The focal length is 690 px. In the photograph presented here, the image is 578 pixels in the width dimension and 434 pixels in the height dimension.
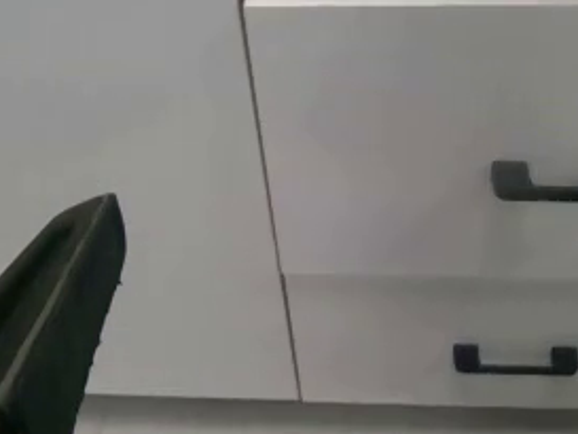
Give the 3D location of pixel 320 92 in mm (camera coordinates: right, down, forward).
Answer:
(19, -69, 389)

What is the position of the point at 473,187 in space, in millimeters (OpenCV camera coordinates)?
(117, -19, 432)

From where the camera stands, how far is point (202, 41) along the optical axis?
1.224 feet

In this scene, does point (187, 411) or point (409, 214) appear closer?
point (409, 214)

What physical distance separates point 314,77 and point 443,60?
7.0cm

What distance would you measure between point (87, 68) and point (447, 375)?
402 millimetres

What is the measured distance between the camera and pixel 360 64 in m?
0.374

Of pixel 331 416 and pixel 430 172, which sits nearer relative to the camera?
pixel 430 172

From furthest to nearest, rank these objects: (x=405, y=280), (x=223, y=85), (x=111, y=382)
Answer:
(x=111, y=382) → (x=405, y=280) → (x=223, y=85)

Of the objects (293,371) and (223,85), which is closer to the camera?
(223,85)

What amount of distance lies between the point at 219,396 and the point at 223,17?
40.8cm

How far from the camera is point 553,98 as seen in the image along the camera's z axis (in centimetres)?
37.6

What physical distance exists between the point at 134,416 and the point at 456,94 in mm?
557

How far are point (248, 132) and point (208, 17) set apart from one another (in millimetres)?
77

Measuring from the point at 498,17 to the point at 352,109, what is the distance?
0.094m

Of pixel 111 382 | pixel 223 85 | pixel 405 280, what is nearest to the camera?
pixel 223 85

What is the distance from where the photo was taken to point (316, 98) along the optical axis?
0.393m

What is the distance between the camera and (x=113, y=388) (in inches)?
26.33

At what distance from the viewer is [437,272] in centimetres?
49.4

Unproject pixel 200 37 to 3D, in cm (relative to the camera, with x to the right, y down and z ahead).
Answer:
(-4.6, -9.4, 37.1)

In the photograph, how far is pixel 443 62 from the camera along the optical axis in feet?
1.205

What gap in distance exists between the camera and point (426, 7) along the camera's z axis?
13.55 inches

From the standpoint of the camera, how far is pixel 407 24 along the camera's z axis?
13.87 inches
